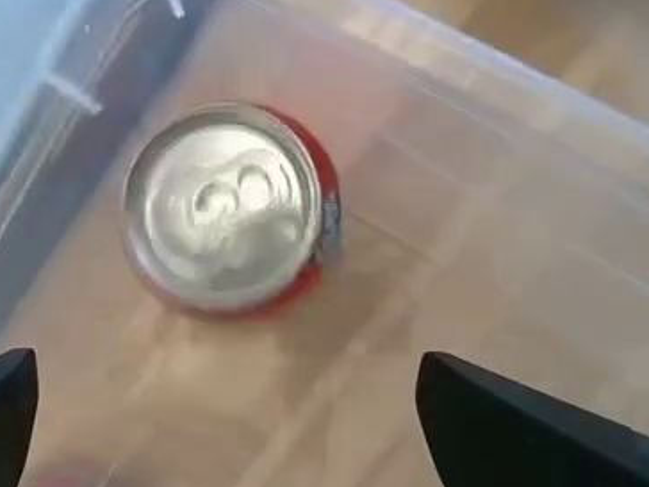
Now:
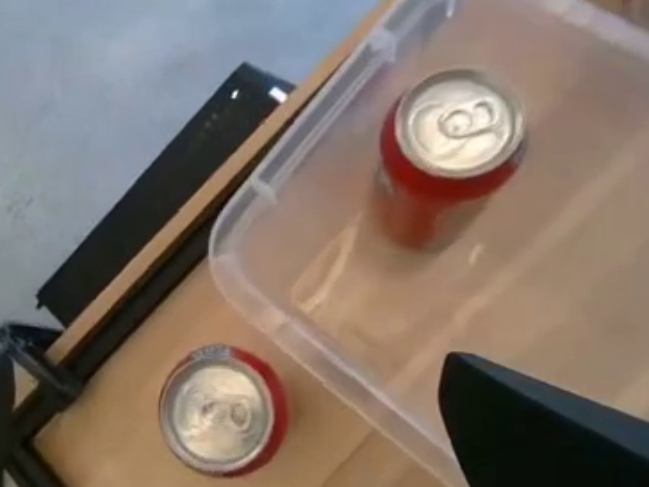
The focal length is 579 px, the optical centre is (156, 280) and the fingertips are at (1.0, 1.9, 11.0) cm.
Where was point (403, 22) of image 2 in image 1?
[97, 53]
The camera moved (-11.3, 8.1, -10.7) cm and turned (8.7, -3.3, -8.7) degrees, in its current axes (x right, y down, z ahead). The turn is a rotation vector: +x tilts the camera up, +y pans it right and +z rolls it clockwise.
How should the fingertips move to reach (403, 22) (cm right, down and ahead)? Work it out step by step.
In image 1: (97, 53)
Lens distortion: small
Corrected for the turn = (97, 53) rotated by (-8.7, 3.3, 8.7) degrees = (159, 146)
Parallax in x = 159 − 403 = -244 px
Pixels from centre = 159 − 156 = 3 px
Depth = (focal length × move right − pixels from centre × move ahead) / parallax = (579 × (-11.3) − 3 × (-10.7)) / (-244) = (-6542.7 − (-32.1)) / (-244) = -6510.6 / (-244) = 26.7 cm
Right of the camera ≈ 11.5 cm
Down from the camera ≈ -12.0 cm
From the fingertips = (right, down, depth) − fingertips = (11.5, -12.0, 26.7) − (1.0, 1.9, 11.0) = (10.5, -13.9, 15.7) cm
Between the fingers? no
